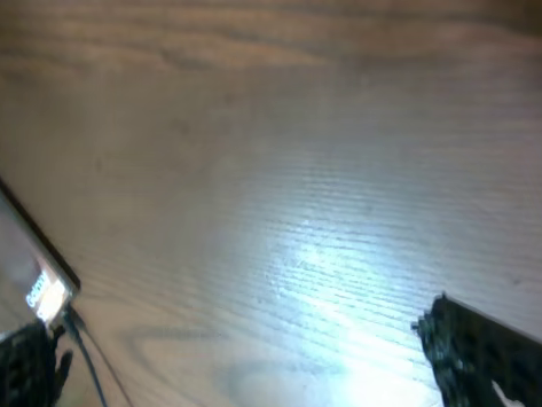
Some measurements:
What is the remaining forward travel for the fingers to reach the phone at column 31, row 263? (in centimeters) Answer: About 21.7 cm, forward only.
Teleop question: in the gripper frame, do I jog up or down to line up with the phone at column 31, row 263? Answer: Move the gripper down.
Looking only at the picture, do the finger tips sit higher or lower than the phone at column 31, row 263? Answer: The finger tips are lower in the picture.
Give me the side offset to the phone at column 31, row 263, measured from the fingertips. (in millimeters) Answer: Something like 181 mm left.
